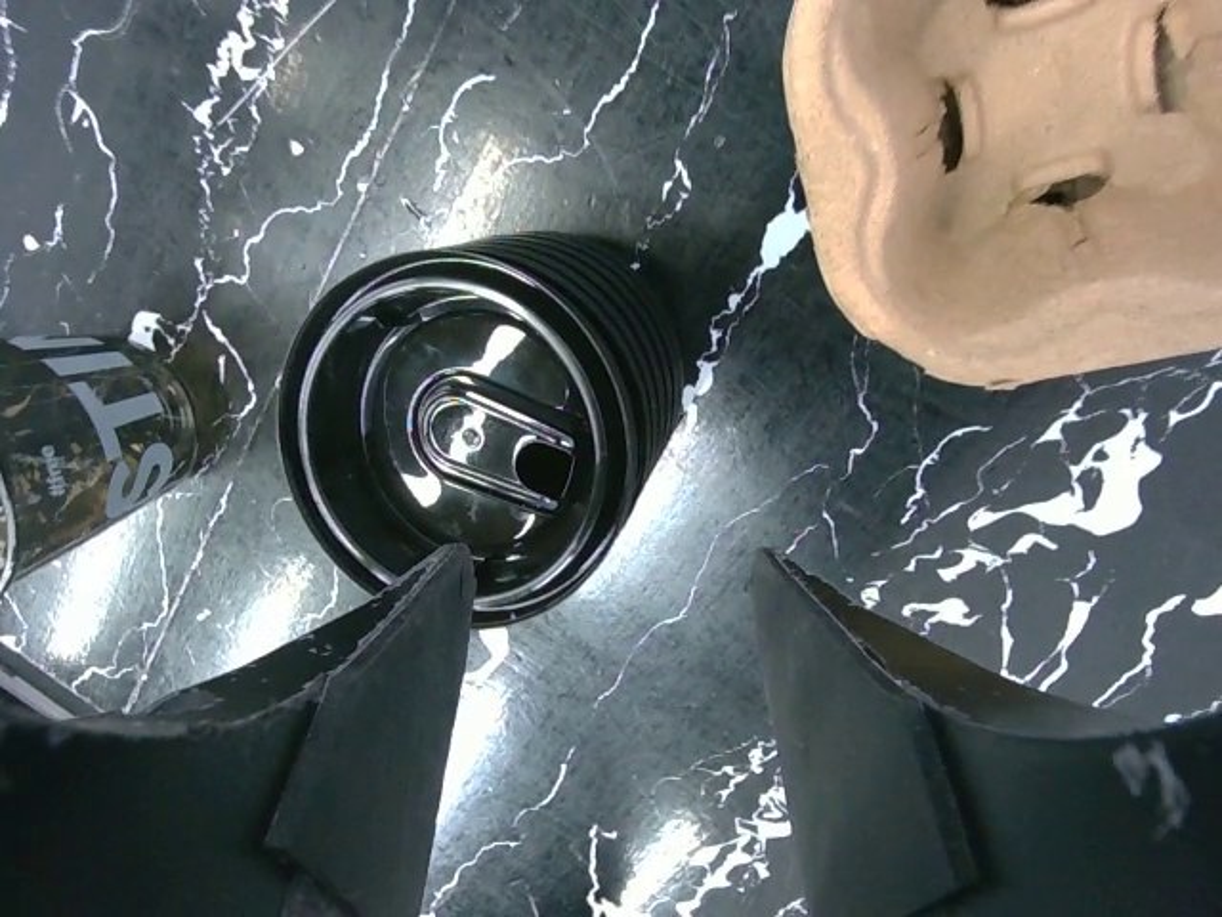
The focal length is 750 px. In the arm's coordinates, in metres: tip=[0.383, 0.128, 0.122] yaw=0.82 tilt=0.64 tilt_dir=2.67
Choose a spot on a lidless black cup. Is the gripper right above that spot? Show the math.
Lidless black cup: pixel (100, 421)
Spot straight below the gripper: (634, 520)
Gap right in the picture ≈ -0.182 m
Gap up in the picture ≈ 0.012 m
Picture right, in the arm's axes = (cos(yaw), sin(yaw)) = (cos(0.82), sin(0.82)) = (0.682, 0.731)
Picture up, in the arm's axes = (-sin(yaw), cos(yaw)) = (-0.731, 0.682)
Move = gap right * picture right + gap up * picture up = -0.182 * (0.682, 0.731) + 0.012 * (-0.731, 0.682) = (-0.133, -0.125) m
Target = tip + move = (0.383, 0.128) + (-0.133, -0.125) = (0.250, 0.003) m
Length of the move = sqrt((-0.133)^2 + (-0.125)^2) = 0.183 m
Lined up (within 0.02 m)? 0.183 >= 0.02, so no
